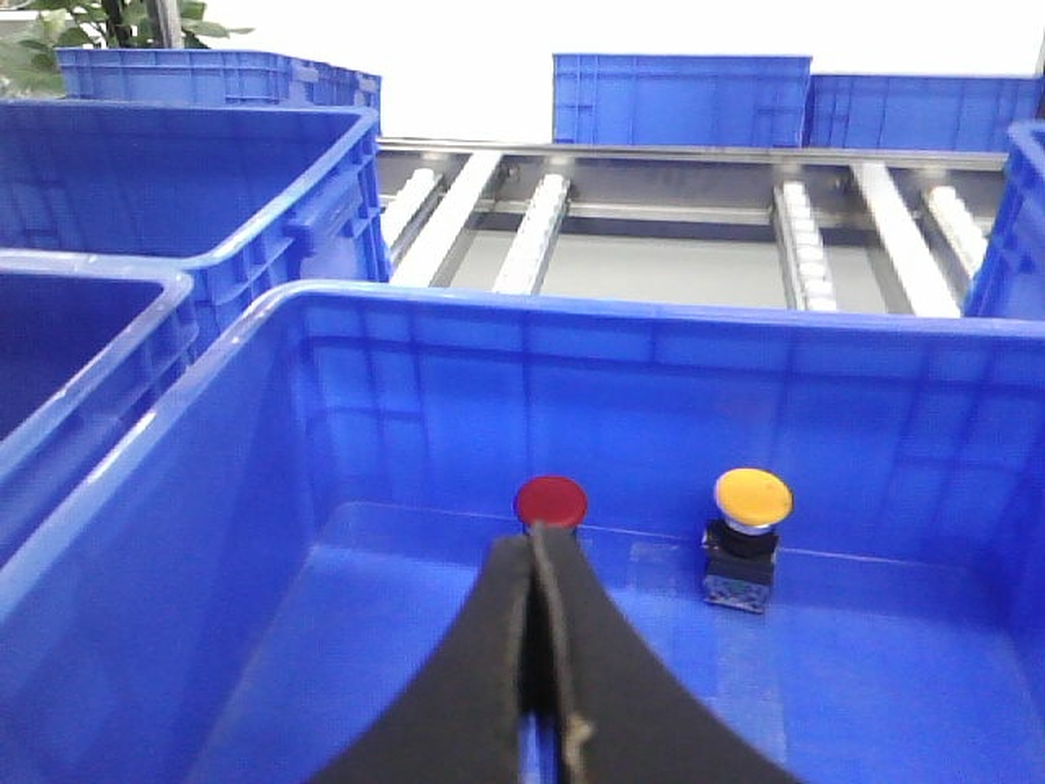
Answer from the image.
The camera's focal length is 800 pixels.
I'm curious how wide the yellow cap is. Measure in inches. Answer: 1.5
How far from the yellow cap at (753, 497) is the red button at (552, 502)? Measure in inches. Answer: 4.0
